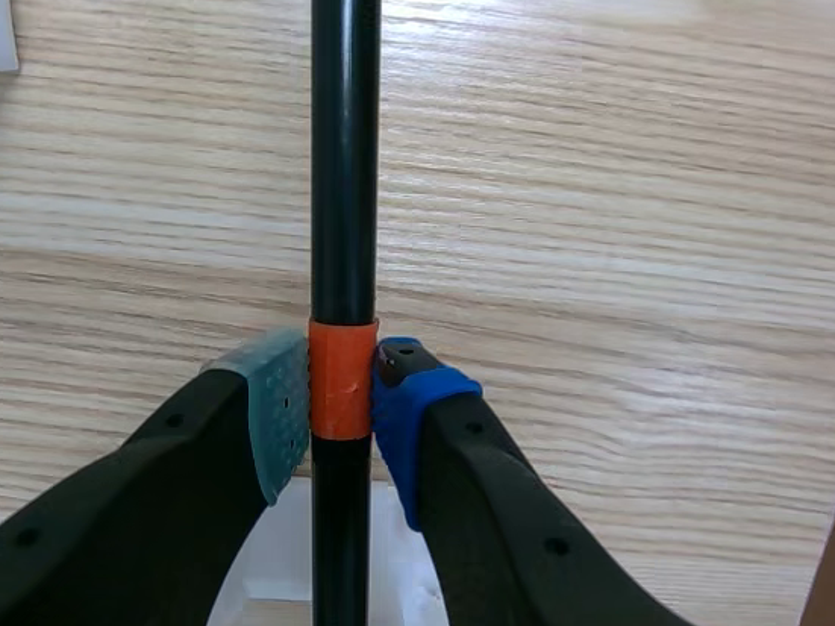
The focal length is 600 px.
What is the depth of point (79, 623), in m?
0.061
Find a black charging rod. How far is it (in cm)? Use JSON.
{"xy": [344, 162], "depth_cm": 9.7}
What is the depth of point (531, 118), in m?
0.160
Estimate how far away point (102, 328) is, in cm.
16.8
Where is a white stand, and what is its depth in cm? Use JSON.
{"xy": [282, 554], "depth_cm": 18.0}
